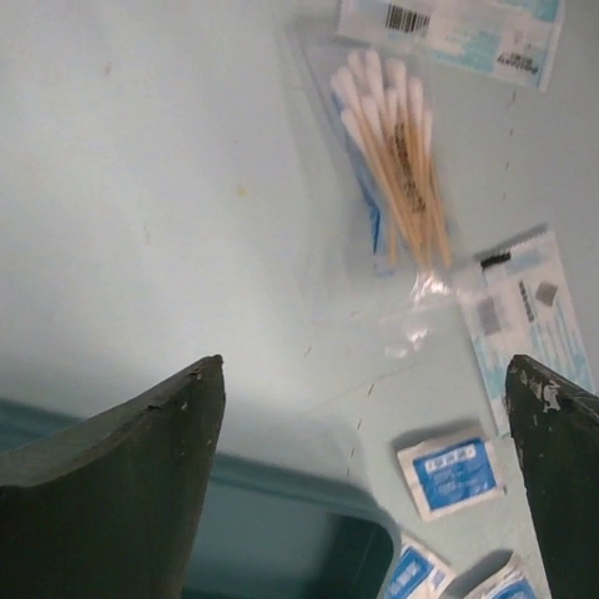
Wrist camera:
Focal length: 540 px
Compared with the fingertips, the teal tray at 296,537 sits off to the side by three centimetres to the left.
From the end effector fingertips to the plastic-wrapped white packet at 451,471 it is sixteen centimetres.
